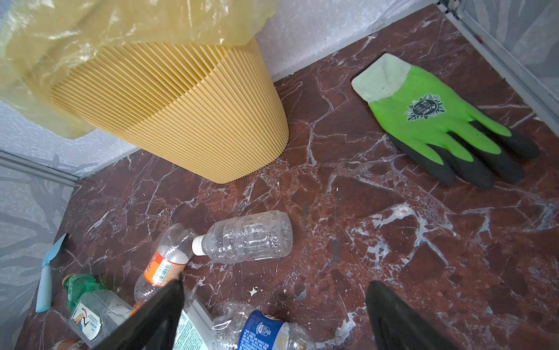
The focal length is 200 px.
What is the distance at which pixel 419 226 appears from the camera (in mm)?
244

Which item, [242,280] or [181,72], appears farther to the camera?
[242,280]

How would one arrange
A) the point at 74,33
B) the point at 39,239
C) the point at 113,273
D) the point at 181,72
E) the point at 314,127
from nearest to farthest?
the point at 74,33, the point at 181,72, the point at 314,127, the point at 113,273, the point at 39,239

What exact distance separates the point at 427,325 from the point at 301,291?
233 millimetres

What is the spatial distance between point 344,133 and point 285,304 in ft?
0.870

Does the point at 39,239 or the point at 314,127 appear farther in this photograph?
the point at 39,239

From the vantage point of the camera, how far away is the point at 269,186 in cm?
35.8

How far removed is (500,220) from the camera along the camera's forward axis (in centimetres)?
21.6

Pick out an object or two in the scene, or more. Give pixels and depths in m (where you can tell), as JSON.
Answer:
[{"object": "clear white-capped bottle", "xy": [248, 236]}, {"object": "green glove", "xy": [429, 118], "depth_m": 0.267}]

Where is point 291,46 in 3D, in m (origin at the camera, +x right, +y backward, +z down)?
(0.043, -0.440, -0.273)

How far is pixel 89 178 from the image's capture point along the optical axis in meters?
0.674

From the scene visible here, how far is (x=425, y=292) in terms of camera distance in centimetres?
22.0

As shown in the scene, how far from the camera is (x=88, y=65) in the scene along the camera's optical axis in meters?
0.156

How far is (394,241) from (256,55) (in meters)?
0.285

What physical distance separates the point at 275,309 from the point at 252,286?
0.153 ft

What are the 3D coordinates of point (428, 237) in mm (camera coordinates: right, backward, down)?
(189, -237, 69)

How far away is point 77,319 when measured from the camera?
1.150ft

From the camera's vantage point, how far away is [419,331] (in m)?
0.063
